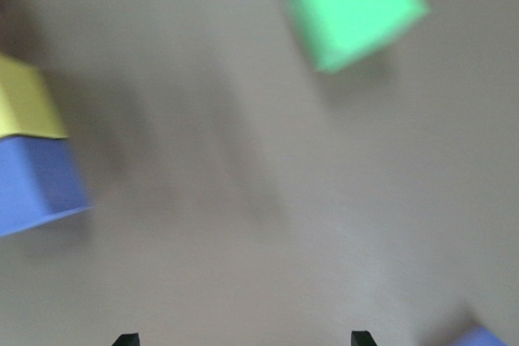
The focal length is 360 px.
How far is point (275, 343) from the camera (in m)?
0.322
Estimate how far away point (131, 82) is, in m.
0.284
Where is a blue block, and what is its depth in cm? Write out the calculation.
Location: (26, 181)
Edge pixels: (3, 140), (32, 226)
Size in the image = √((32 - 3)² + (226 - 140)²) = 91 px
True size ≈ 6.0 cm
Distance = focal length · true size / size in the image = 360 · 6.0 / 91 = 23.7 cm
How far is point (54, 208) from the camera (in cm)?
25.8
